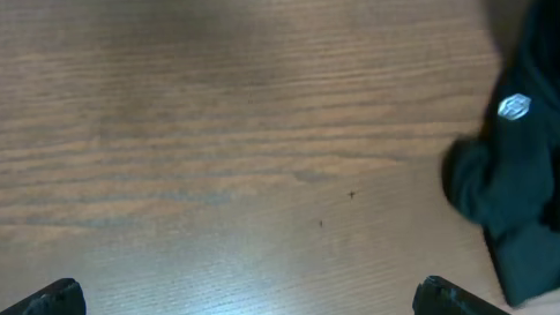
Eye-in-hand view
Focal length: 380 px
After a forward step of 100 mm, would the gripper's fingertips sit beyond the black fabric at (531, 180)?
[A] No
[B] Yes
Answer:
[A] No
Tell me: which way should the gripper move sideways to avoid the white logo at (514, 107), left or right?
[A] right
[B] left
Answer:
[B] left
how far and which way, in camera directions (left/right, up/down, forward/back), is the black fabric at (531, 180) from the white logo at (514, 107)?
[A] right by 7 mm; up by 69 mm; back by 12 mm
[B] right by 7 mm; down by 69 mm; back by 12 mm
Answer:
[B] right by 7 mm; down by 69 mm; back by 12 mm
